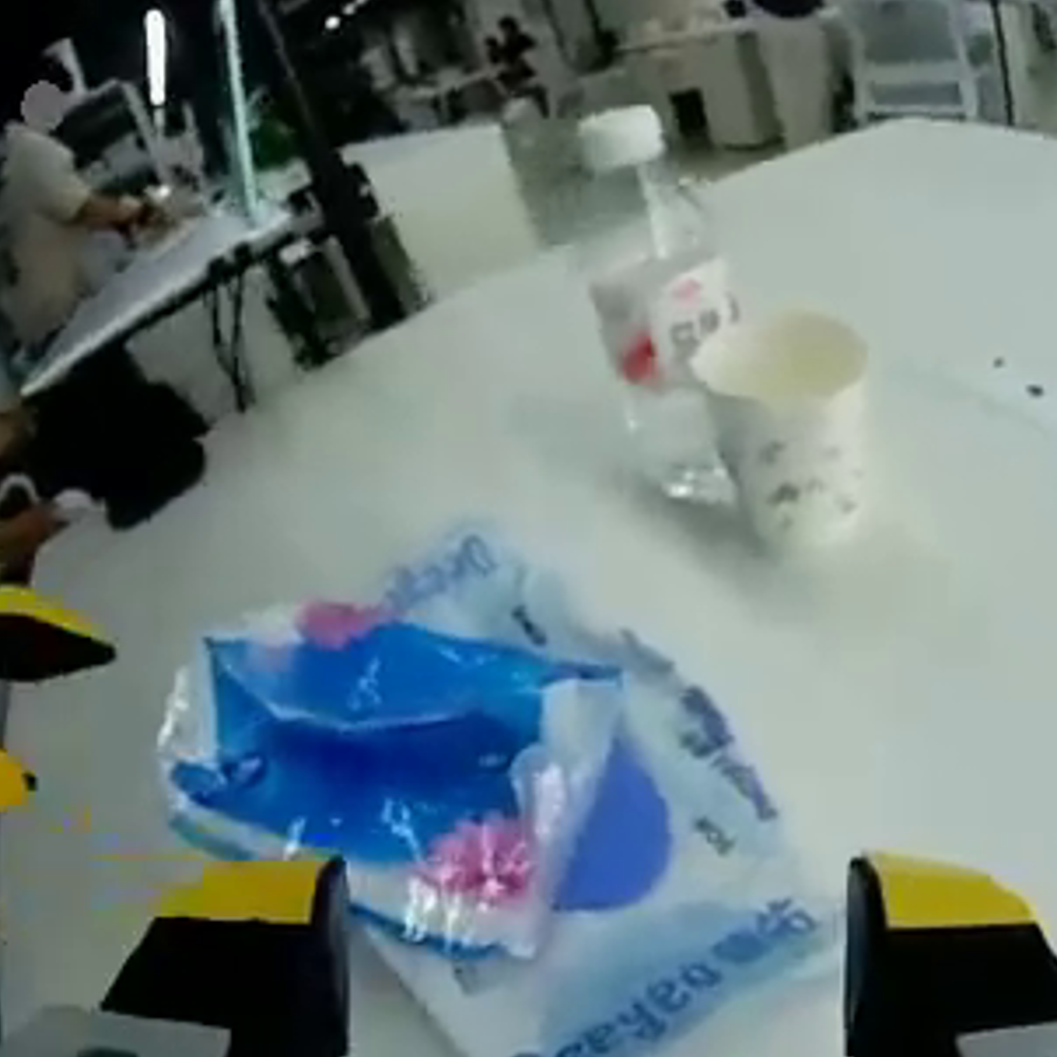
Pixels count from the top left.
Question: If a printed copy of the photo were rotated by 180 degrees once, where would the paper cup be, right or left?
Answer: left

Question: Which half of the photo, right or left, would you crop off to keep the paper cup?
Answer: left

